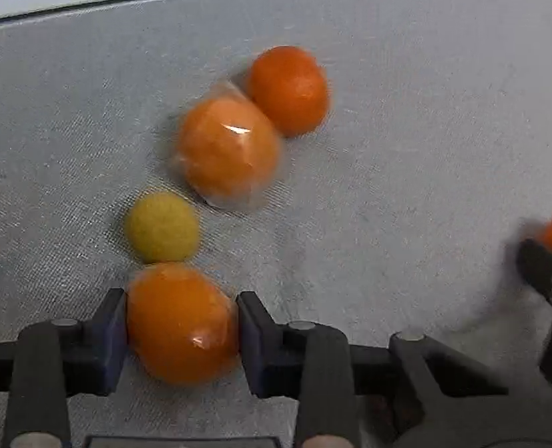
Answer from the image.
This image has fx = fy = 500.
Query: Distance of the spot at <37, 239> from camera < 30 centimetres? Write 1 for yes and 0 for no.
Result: 1
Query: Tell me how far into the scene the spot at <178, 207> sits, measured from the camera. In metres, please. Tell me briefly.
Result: The distance between the lens and the spot at <178, 207> is 0.169 metres.
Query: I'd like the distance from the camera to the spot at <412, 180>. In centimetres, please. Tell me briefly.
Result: The camera sees the spot at <412, 180> at a depth of 21.2 centimetres.
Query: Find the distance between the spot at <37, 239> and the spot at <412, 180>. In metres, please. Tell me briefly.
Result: From the spot at <37, 239> to the spot at <412, 180> it is 0.157 metres.
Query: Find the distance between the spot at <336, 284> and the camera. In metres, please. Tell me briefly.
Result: The camera is separated from the spot at <336, 284> by 0.186 metres.
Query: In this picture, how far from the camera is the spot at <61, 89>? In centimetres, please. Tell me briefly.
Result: From where the picture was taken, the spot at <61, 89> is about 20.1 centimetres away.
